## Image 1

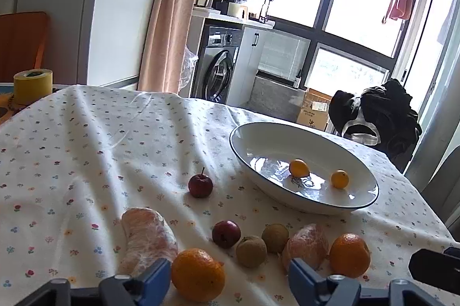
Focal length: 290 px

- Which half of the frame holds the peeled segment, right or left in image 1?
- right
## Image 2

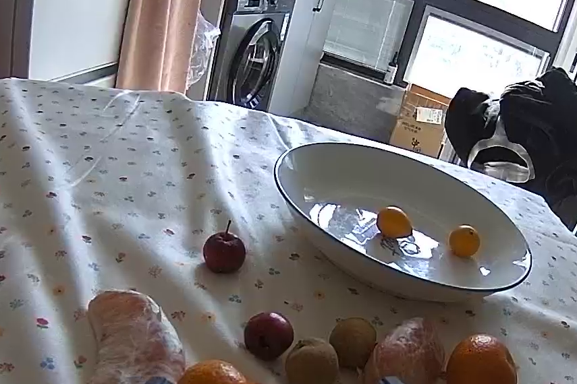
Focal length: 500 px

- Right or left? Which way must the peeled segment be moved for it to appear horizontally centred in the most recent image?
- left
